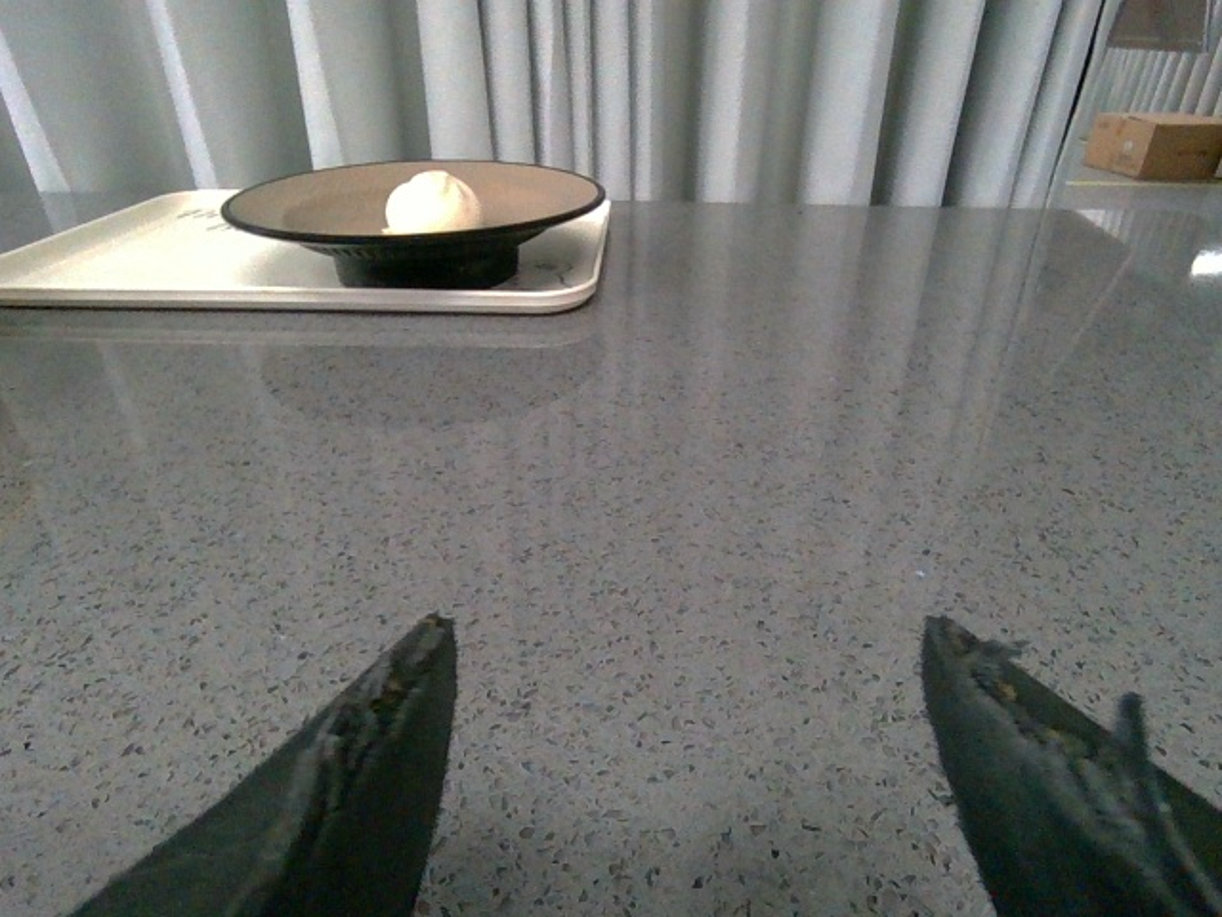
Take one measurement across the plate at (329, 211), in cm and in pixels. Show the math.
Physical size ~ 17.1 cm
Edge pixels: (231, 224), (556, 224)
Apparent size = 556 - 231 = 325 px
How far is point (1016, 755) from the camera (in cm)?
7.9
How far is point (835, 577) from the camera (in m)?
0.227
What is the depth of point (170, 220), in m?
0.605
